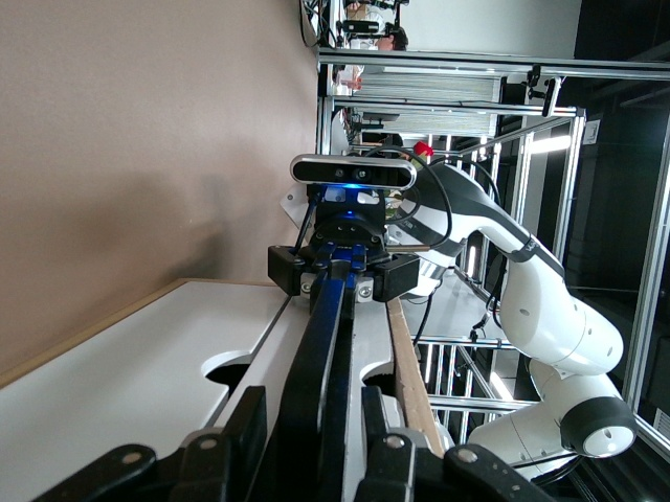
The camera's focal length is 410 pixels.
Prompt: I'm checking: the surface at (62, 363) further than 9.4 cm from the camera? (yes/no)
Response: Yes.

Prompt: I'm checking: the surface at (103, 476) further than 5 cm from the camera? (yes/no)
Response: Yes.

Prompt: I'm checking: the surface at (109, 61) further than 10 cm from the camera? (yes/no)
Response: Yes.

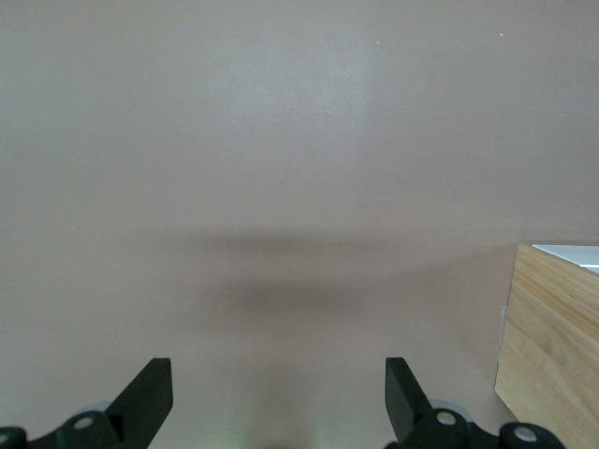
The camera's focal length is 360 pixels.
Prompt: I'm checking: the surface at (125, 103) further than 90 cm from the camera? (yes/no)
Response: No.

Prompt: I'm checking: the surface at (146, 80) further than 30 cm from the camera? (yes/no)
Response: Yes.

Prompt: I'm checking: the surface at (265, 167) further than 100 cm from the camera? (yes/no)
Response: No.

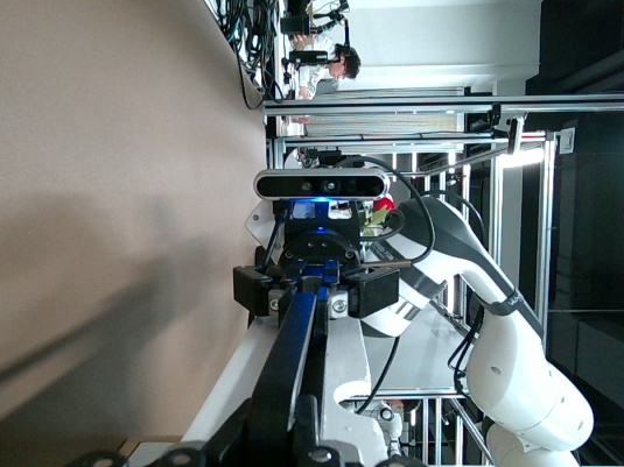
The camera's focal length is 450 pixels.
Prompt: I'm checking: the surface at (43, 453) further than 20 cm from the camera? (yes/no)
Response: Yes.

Prompt: I'm checking: the surface at (47, 445) further than 10 cm from the camera? (yes/no)
Response: Yes.

Prompt: I'm checking: the surface at (330, 283) further than 38 cm from the camera? (yes/no)
Response: No.

